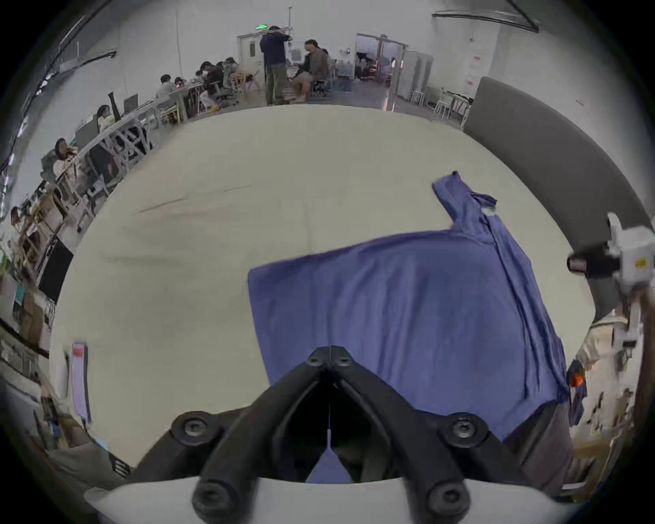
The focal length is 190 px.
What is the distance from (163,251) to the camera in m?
0.28

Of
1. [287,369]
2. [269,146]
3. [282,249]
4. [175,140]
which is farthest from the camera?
[175,140]

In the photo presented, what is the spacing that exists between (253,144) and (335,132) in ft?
0.96

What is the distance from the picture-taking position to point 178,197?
1.219 feet

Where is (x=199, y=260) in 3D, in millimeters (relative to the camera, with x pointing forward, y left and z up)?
(276, 213, 4)

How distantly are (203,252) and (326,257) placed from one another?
0.21 metres

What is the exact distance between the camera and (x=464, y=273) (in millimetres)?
288

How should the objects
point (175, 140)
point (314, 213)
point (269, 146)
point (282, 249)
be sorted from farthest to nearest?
point (175, 140)
point (269, 146)
point (314, 213)
point (282, 249)

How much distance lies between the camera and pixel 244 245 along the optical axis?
0.30m

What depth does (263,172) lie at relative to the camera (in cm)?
42.4

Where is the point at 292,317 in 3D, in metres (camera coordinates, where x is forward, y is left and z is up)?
(0.236, 0.044, -0.069)

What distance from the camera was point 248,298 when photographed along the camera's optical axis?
0.25 m

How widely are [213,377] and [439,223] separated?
0.47 m

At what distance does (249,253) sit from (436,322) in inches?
11.72

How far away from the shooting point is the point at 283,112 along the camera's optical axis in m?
0.78

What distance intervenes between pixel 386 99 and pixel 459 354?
6.17 m

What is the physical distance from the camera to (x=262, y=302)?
0.24 m

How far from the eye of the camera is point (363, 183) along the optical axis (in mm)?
415

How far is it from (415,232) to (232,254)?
1.056ft

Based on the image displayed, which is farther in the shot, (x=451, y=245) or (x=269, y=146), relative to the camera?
(x=269, y=146)

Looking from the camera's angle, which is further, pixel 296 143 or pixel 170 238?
pixel 296 143

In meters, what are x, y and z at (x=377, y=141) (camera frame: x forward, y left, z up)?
(0.581, -0.173, 0.425)

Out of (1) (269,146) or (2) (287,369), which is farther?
(1) (269,146)
